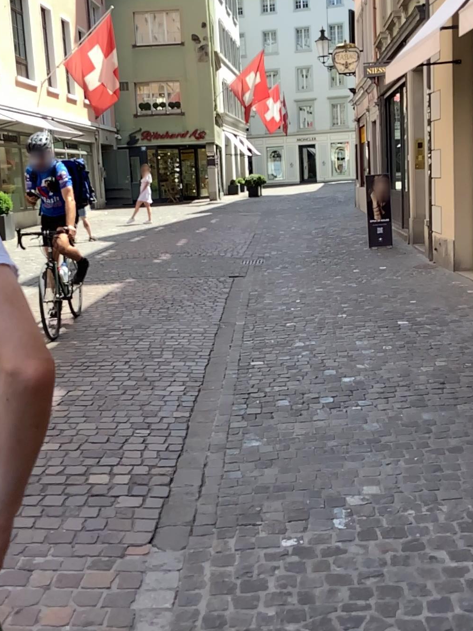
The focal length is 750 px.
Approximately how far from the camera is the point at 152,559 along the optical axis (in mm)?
3004

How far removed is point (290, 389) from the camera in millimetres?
4944

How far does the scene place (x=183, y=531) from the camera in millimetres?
3218

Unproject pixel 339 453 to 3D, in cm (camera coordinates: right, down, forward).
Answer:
(53, 71, 390)

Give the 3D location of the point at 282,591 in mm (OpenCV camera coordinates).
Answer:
(165, 973, 2698)

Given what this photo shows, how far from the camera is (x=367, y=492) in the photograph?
3423mm

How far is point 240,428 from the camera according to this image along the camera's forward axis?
4351mm

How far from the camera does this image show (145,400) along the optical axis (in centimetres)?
485

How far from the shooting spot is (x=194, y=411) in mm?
4666

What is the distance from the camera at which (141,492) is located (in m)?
3.61

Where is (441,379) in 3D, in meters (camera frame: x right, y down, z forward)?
(1.35, 0.42, 4.92)

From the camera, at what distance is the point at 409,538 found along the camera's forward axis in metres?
2.98
